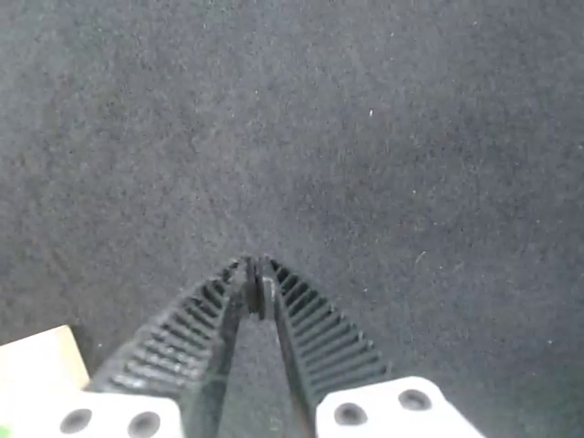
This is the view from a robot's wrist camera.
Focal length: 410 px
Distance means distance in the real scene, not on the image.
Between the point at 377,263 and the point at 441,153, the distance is 0.04 m.
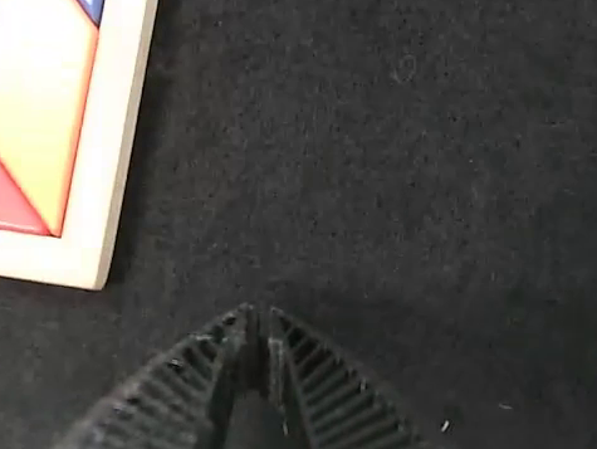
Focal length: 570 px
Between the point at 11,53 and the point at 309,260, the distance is 0.08 m.
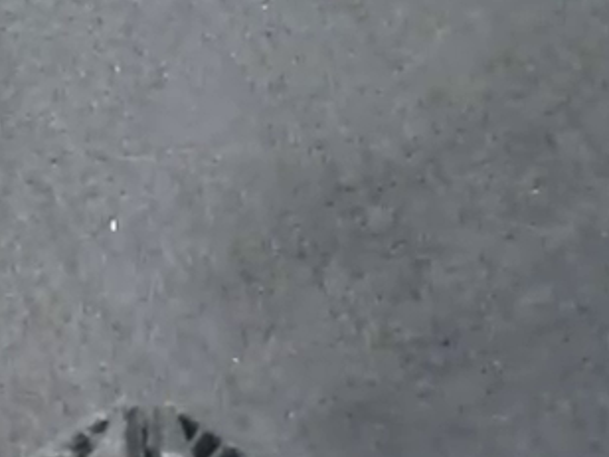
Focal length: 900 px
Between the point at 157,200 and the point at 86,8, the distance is 0.04 m.
